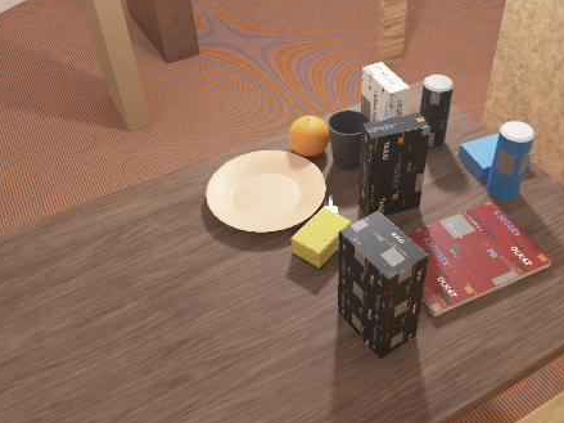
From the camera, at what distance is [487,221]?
3.094 ft

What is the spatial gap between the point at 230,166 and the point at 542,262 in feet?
1.779

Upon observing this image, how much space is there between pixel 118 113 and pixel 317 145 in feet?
4.750

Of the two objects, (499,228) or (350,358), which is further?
(499,228)

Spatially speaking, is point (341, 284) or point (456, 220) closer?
point (341, 284)

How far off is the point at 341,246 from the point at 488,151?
1.445 feet

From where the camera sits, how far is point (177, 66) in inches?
99.82

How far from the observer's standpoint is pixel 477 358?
0.792m

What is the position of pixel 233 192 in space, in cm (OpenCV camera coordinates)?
(-8.5, -3.4, 104.1)

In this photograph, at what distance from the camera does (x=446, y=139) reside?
3.672 ft

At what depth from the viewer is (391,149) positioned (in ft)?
2.906

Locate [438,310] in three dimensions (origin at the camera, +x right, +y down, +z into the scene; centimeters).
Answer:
(21.9, 13.8, 83.1)

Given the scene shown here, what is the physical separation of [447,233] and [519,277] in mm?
124

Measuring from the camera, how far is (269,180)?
1058 mm

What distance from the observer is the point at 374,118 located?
3.373 feet

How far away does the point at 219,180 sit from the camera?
3.435 feet
